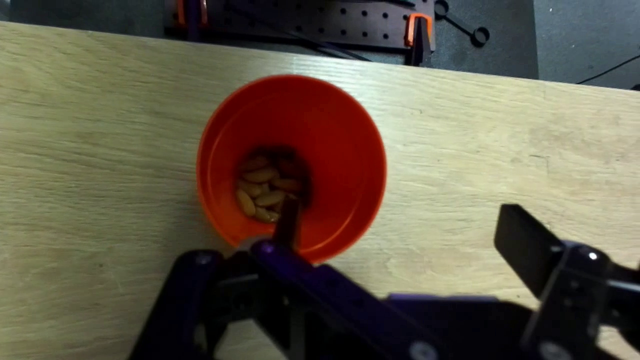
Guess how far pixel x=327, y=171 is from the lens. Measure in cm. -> 23.0
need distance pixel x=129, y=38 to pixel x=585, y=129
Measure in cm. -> 38.4
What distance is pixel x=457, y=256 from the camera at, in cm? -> 29.4
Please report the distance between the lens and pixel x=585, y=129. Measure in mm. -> 331
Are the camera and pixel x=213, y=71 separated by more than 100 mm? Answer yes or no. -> yes
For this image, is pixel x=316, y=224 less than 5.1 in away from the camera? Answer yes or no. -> no
